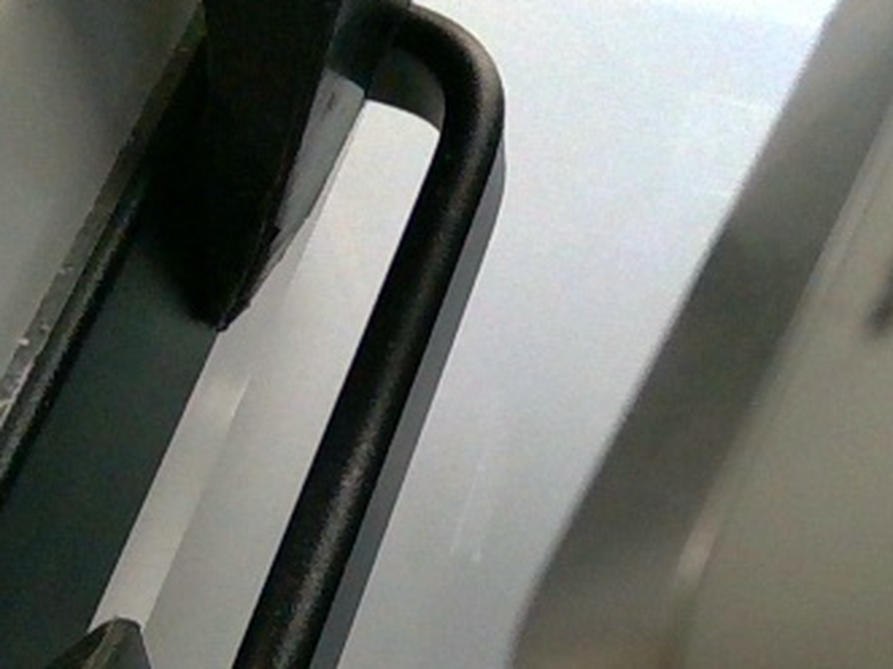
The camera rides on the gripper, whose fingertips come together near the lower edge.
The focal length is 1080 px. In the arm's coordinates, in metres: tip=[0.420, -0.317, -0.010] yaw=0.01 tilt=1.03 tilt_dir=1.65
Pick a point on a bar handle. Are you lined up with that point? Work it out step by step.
Bar handle: at (357, 465)
Going straight down, the gripper lands at: (557, 654)
Offset right in the picture ≈ -0.018 m
Offset up in the picture ≈ 0.014 m
Picture right, in the arm's axes = (cos(yaw), sin(yaw)) = (cos(0.01), sin(0.01)) = (1.000, 0.010)
Picture up, in the arm's axes = (-sin(yaw), cos(yaw)) = (-0.010, 1.000)
Move = offset right * picture right + offset up * picture up = -0.018 * (1.000, 0.010) + 0.014 * (-0.010, 1.000) = (-0.018, 0.014) m
Target = tip + move = (0.420, -0.317) + (-0.018, 0.014) = (0.402, -0.303) m
Distance to move = sqrt((-0.018)^2 + 0.014^2) = 0.023 m
Lined up (within 0.02 m)? 0.023 >= 0.02, so no
